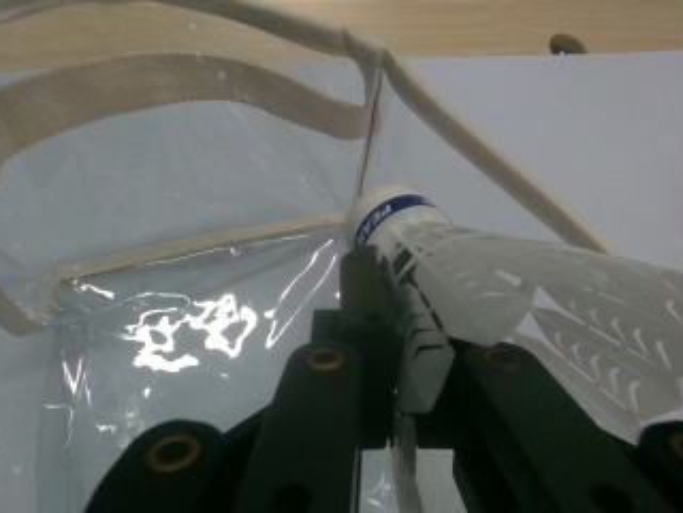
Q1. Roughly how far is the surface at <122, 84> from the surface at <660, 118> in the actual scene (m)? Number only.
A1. 0.509

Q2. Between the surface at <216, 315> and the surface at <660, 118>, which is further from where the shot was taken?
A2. surface at <660, 118>

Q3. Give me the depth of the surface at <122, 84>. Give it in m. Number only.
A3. 0.188

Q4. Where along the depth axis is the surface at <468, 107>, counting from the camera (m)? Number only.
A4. 0.411

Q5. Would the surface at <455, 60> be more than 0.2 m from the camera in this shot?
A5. Yep.

